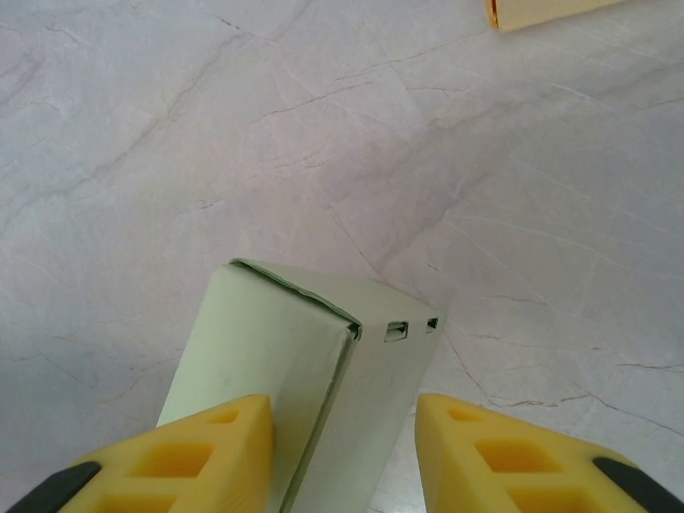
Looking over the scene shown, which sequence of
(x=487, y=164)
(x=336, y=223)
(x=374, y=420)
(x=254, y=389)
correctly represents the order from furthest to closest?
(x=336, y=223) > (x=487, y=164) > (x=374, y=420) > (x=254, y=389)

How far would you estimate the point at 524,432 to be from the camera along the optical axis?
2.78 inches

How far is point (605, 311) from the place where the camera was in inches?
6.16

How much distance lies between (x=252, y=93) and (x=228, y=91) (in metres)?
0.019

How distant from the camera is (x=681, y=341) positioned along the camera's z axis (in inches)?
5.75

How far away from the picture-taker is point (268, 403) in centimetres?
8.7

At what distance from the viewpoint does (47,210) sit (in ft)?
1.023

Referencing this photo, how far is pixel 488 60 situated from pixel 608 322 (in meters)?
0.121

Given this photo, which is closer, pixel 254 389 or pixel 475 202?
pixel 254 389

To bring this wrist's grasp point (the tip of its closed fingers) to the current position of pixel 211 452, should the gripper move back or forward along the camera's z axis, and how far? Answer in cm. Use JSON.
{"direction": "back", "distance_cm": 2.4}

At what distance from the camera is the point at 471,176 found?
0.183 m

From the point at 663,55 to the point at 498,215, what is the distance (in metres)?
0.083

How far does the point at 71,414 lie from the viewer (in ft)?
0.904

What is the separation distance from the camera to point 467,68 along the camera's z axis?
0.621 ft

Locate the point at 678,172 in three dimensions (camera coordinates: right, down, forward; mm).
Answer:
(125, -31, 152)

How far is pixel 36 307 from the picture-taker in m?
0.304

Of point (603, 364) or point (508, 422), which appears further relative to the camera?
point (603, 364)

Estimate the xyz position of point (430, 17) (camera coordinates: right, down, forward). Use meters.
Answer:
(0.045, -0.115, 0.200)

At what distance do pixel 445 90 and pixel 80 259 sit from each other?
0.851 ft

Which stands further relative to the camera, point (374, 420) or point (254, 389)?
point (374, 420)

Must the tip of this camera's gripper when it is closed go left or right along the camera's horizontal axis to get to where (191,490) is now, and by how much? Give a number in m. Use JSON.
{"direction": "left", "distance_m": 0.021}

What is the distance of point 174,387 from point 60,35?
1.164 ft

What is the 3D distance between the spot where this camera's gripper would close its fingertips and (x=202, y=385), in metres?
0.036

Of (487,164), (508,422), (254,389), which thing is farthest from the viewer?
(487,164)

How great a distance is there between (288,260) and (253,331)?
0.400 ft

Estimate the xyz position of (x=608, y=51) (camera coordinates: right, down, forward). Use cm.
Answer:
(10.8, -8.2, 16.6)

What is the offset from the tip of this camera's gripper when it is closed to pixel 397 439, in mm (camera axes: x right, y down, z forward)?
(25, 45, 91)
